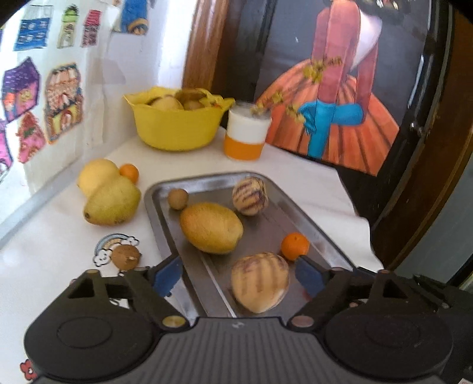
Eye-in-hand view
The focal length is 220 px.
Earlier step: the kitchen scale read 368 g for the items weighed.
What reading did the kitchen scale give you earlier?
It read 368 g.
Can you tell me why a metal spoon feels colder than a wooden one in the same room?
Metal conducts heat away from the skin faster than wood does, so it feels colder even at the same temperature.
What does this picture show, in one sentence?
It shows a black gripper over a white table, facing a dark divided tray of rounded, fruit-like items with a yellow bowl and a small container behind it.
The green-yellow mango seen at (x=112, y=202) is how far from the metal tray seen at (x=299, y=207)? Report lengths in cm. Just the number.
25.0
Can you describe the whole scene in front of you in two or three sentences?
I see a white tabletop with a dark, divided tray holding several yellow, orange and brown rounded items that look like fruit or vegetables, with more of them lying to its left. Behind the tray are a yellow bowl with items in it and a small white and orange container. A brightly coloured picture and dark vertical panels are in the background, and black gripper fingers reach in from the bottom.
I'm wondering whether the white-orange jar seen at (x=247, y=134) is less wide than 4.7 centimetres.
No
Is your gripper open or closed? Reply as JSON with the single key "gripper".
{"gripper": "open"}
